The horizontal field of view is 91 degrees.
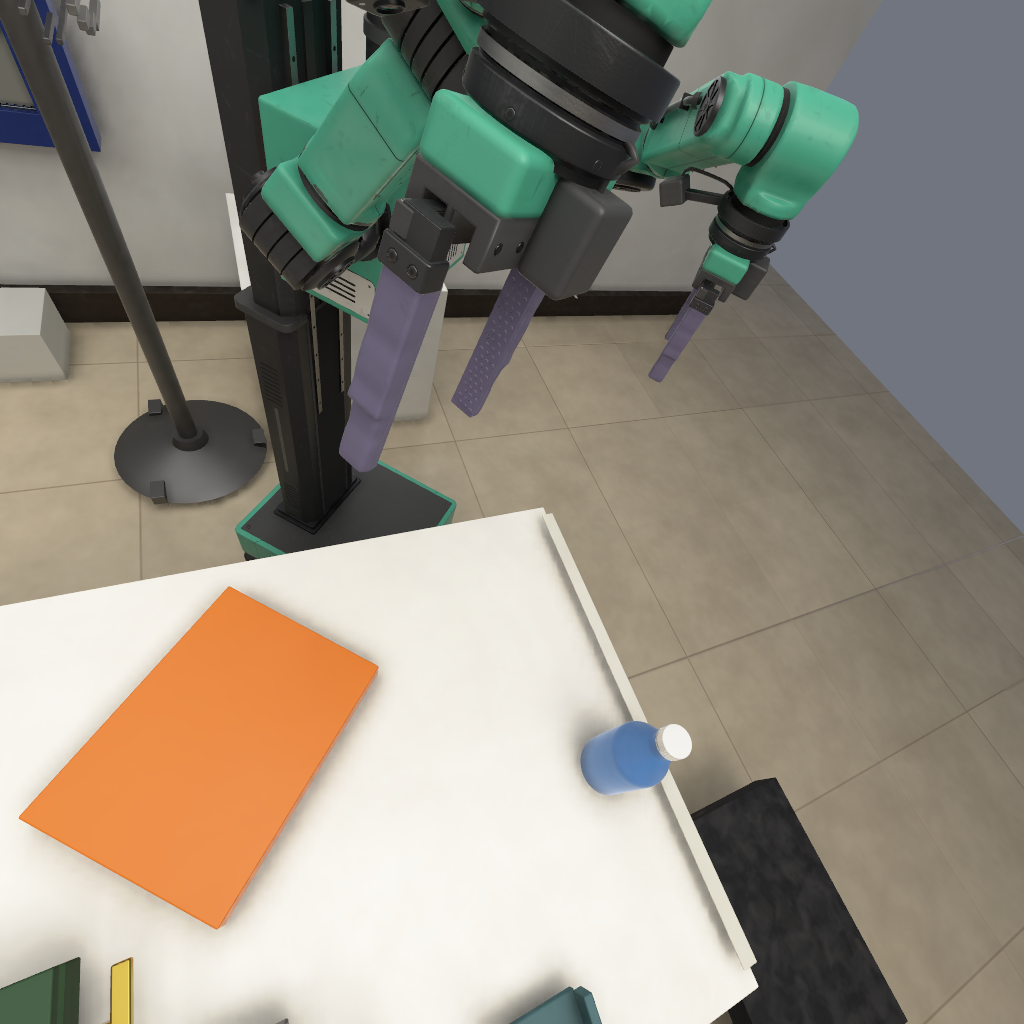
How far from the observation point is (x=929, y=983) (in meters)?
1.314

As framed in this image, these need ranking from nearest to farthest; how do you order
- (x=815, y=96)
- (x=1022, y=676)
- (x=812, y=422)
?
(x=815, y=96), (x=1022, y=676), (x=812, y=422)

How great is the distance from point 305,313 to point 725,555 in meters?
1.686

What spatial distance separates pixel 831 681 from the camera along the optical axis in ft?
5.739

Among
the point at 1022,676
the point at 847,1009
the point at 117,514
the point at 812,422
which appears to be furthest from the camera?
the point at 812,422

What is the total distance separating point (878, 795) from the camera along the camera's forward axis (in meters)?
1.563

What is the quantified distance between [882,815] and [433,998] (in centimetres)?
164.0

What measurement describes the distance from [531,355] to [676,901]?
2.070 m

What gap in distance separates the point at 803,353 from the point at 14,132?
3.413 m

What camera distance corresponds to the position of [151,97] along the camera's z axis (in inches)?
54.28

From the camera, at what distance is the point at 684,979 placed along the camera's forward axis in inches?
22.48

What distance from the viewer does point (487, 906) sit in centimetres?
56.2

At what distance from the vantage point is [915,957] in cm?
133.9

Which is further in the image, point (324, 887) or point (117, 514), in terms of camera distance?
point (117, 514)

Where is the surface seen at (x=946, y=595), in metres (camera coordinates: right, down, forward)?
(1.846, 0.355, 2.135)

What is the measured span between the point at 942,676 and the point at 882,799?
63.4 cm

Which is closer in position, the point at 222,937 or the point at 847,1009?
the point at 222,937

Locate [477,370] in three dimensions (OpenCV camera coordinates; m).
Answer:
(-0.020, -0.082, 0.292)

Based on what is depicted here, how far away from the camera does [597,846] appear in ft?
2.038

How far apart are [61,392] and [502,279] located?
1.684 m

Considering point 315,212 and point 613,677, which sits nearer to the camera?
point 315,212

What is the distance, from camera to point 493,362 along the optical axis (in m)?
0.284

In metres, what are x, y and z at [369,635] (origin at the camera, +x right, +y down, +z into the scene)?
(-0.196, 0.170, 0.690)
